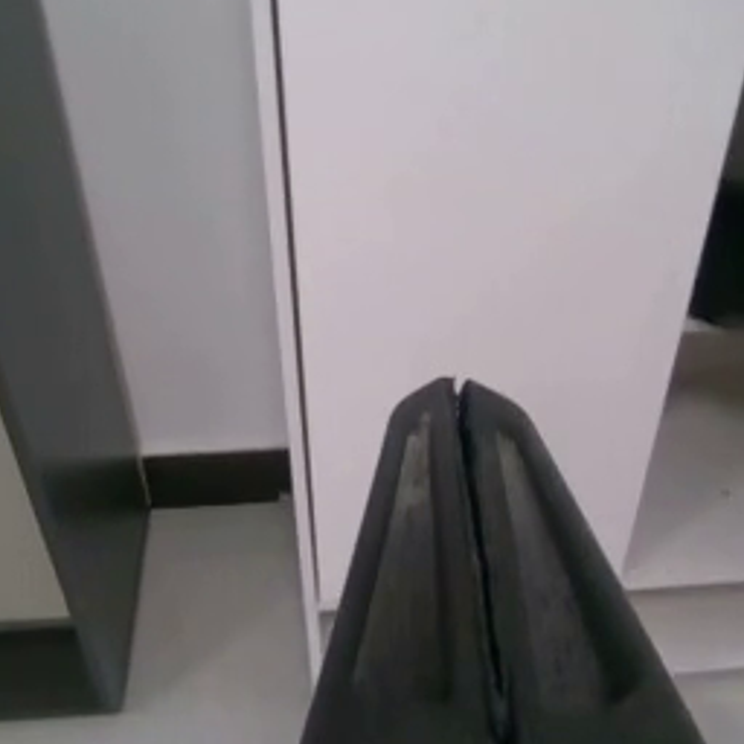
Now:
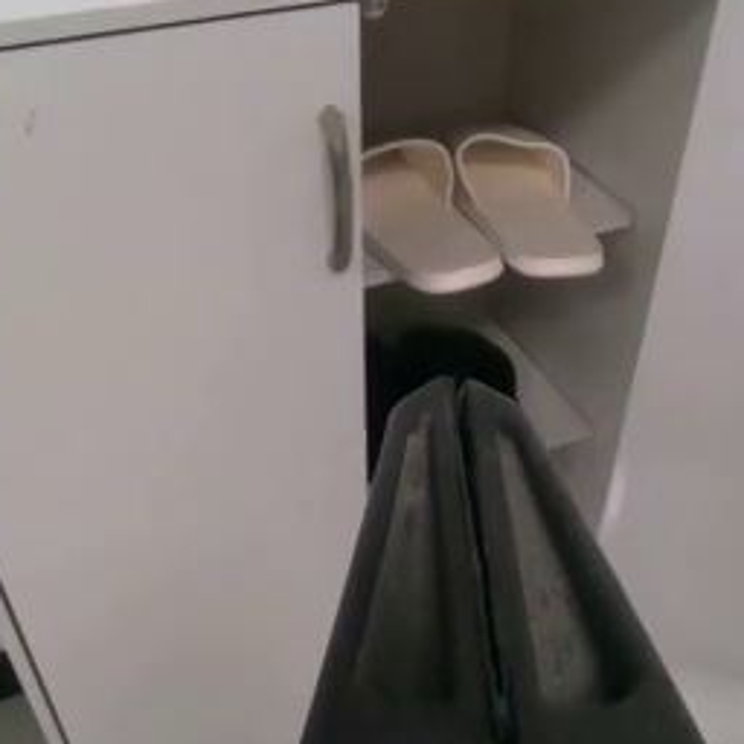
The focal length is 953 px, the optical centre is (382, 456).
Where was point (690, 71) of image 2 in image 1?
out of view
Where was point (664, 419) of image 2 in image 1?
out of view
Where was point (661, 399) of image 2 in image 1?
out of view
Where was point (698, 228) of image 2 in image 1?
out of view
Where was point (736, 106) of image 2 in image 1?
out of view
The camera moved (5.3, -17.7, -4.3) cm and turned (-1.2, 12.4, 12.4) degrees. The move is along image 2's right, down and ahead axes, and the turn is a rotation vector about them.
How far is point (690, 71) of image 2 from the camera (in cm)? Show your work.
In image 1: out of view, so can't triangulate
Depth by eye ≈ 60.8 cm
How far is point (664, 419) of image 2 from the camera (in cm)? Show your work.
In image 1: out of view, so can't triangulate
Depth by eye ≈ 76.2 cm
